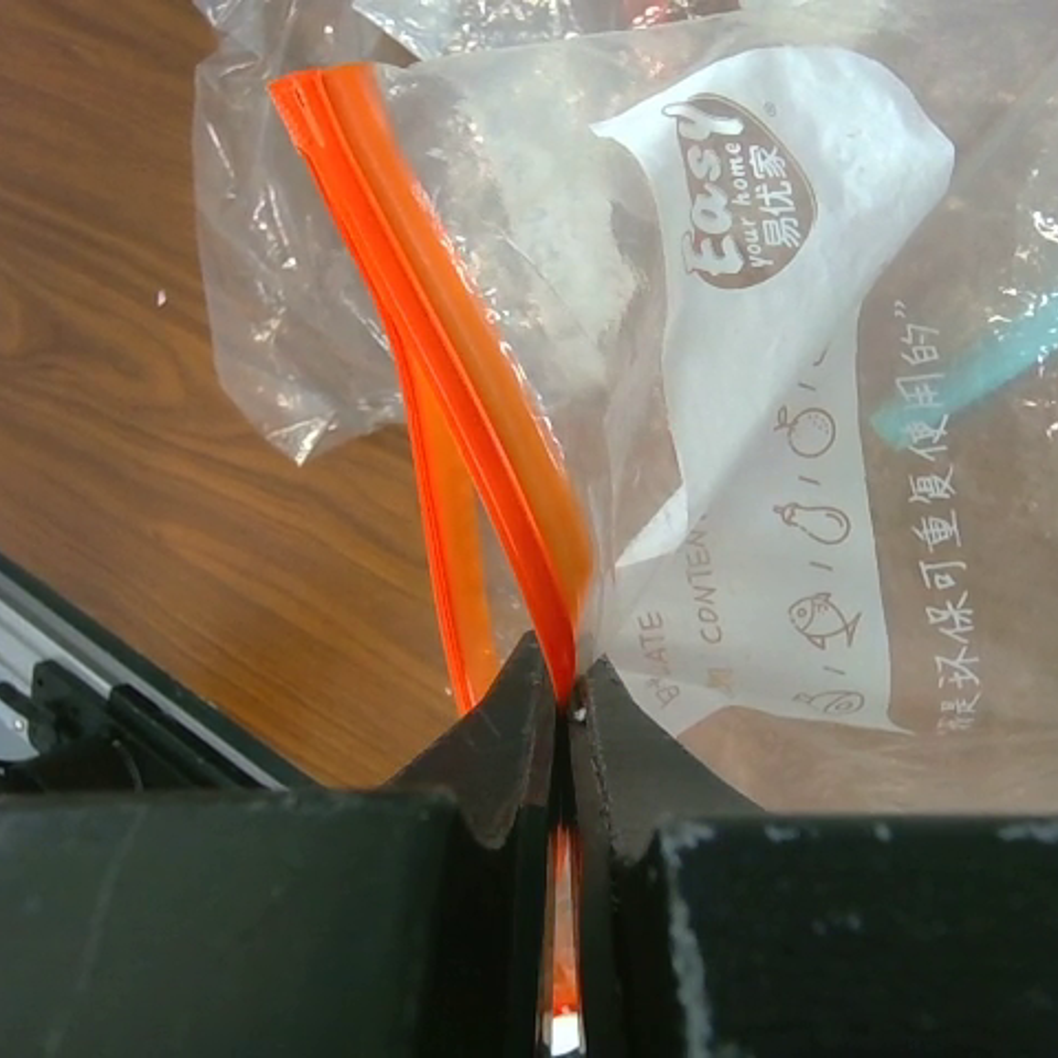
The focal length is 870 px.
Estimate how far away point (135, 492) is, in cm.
51.1
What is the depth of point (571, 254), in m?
0.270
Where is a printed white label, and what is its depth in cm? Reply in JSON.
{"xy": [796, 164], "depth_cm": 24.2}
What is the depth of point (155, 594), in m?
0.517
